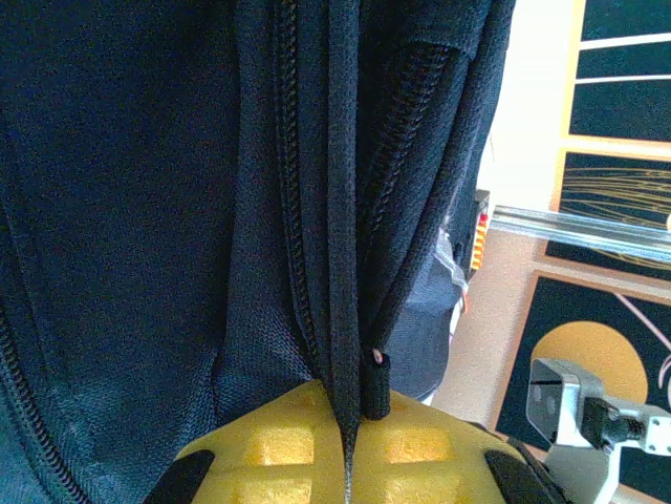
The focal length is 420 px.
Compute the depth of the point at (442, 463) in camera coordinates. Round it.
6 cm
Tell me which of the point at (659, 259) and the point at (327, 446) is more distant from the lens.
the point at (659, 259)
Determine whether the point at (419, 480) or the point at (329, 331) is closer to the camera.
the point at (419, 480)
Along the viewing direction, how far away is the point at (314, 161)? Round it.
8 cm
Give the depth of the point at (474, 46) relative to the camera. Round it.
8 cm
